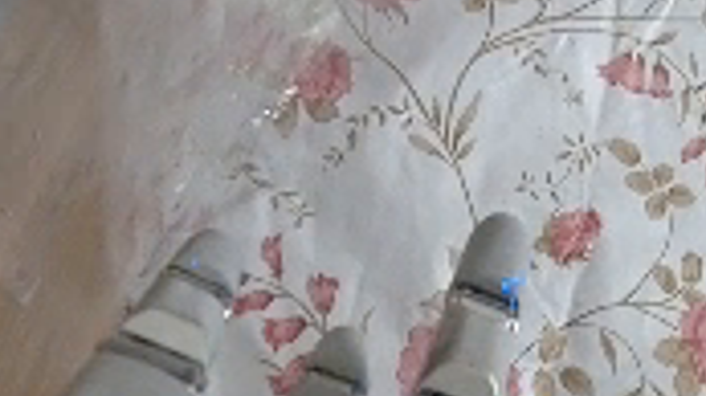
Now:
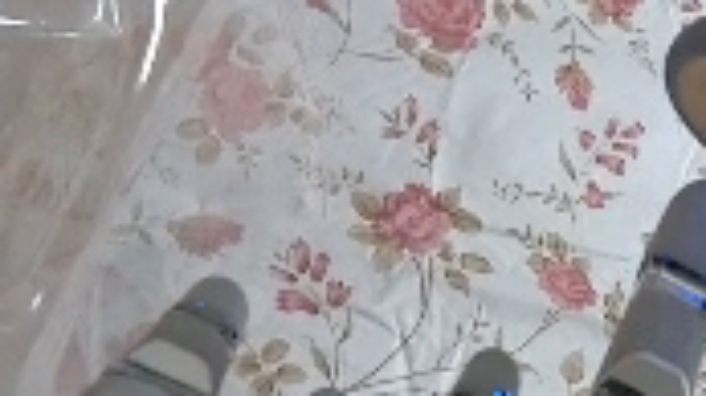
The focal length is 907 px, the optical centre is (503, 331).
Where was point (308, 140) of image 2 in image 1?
out of view
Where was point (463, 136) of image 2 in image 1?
out of view
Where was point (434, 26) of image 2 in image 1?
out of view
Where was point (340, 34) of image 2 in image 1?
out of view
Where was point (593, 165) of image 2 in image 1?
out of view
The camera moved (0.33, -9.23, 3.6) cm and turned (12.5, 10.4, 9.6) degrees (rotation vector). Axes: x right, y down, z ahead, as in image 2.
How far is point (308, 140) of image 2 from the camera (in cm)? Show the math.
In image 1: out of view, so can't triangulate
Estimated depth ≈ 69.3 cm
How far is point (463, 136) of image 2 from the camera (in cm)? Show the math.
In image 1: out of view, so can't triangulate
Estimated depth ≈ 73.9 cm
